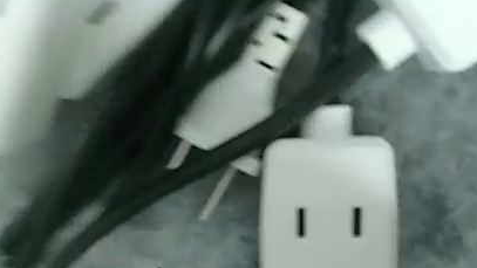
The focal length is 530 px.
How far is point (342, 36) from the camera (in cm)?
12.8
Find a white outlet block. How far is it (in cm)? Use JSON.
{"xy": [328, 249], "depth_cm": 12.2}
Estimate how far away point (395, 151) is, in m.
0.133
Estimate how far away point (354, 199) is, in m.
0.121
